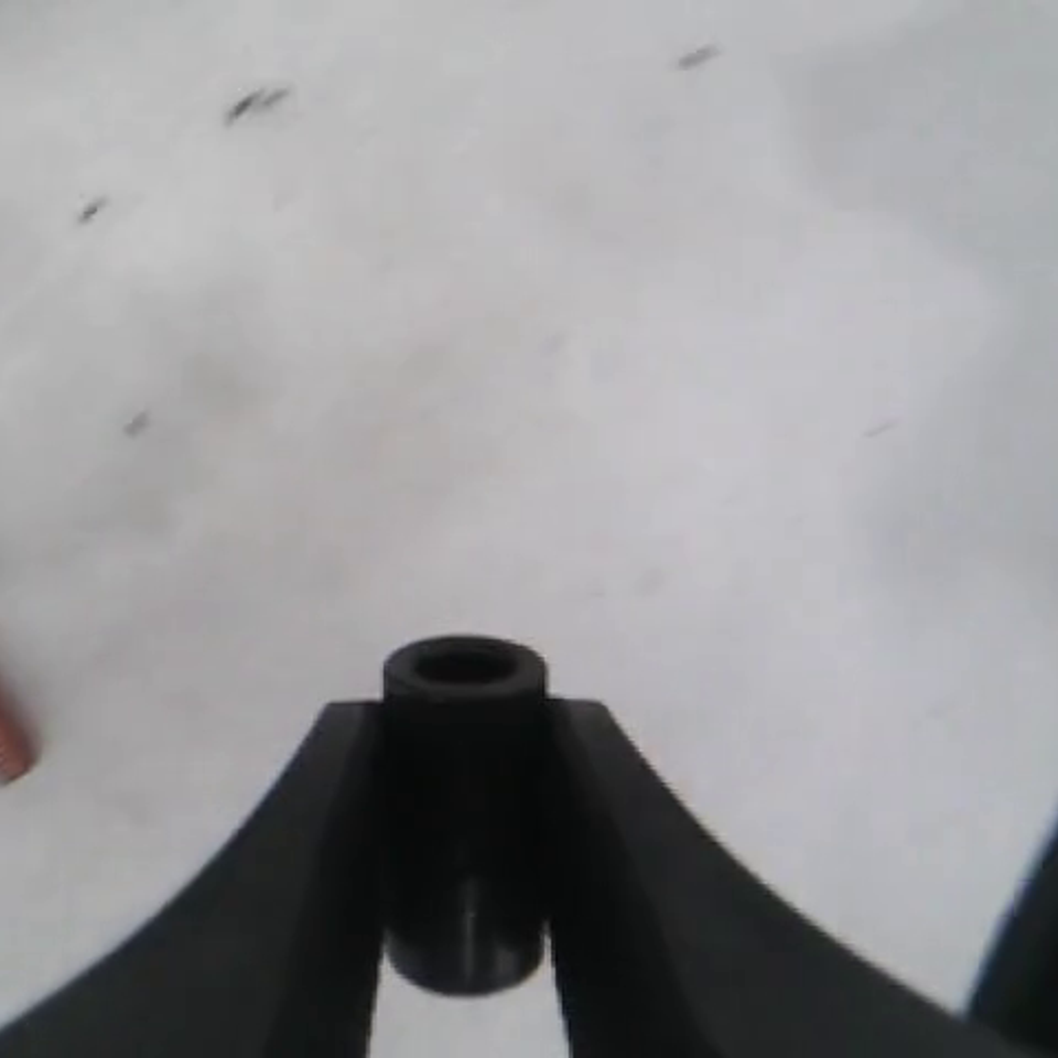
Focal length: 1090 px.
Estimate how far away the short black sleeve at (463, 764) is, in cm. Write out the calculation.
True span ≈ 3.4 cm
Opposite edges: (463, 635), (463, 995)
Apparent span = 995 - 635 = 360 px
Depth = focal length · true span / apparent span = 1090 · 3.4 / 360 = 10.3 cm
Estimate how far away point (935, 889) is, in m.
0.319
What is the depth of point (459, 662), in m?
0.111
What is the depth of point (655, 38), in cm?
26.3
